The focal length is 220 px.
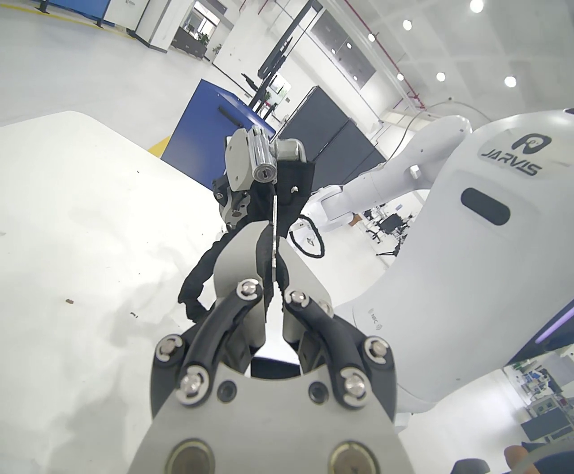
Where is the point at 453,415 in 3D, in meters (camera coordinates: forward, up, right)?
(2.282, -2.056, 2.095)

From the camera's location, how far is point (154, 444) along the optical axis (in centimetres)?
4.8

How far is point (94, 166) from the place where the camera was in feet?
1.52

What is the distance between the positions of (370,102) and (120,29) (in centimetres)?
626.7

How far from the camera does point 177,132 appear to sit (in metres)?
1.08

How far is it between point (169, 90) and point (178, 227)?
4.11 m

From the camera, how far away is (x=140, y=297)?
336 mm

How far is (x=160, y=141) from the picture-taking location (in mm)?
2120

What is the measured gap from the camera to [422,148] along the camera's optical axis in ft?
1.36

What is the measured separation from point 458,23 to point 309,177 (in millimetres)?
5534

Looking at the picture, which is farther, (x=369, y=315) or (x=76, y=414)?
(x=369, y=315)

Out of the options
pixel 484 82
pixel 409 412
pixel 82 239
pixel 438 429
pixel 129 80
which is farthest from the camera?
pixel 484 82

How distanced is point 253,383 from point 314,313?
0.105ft

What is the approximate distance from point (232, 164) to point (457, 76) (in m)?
6.30

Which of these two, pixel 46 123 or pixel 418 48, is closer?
pixel 46 123

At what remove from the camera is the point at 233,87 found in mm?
5582

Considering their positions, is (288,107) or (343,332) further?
(288,107)

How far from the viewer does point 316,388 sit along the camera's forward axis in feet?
0.20

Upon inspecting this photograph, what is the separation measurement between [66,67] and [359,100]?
20.716ft

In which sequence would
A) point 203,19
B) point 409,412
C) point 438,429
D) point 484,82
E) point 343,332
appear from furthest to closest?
point 203,19, point 484,82, point 438,429, point 409,412, point 343,332

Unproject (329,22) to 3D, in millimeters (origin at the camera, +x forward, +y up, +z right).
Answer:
(5033, 5473, 1392)

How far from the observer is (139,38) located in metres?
4.15

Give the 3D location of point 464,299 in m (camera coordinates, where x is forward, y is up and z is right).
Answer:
(0.262, -0.076, 0.244)
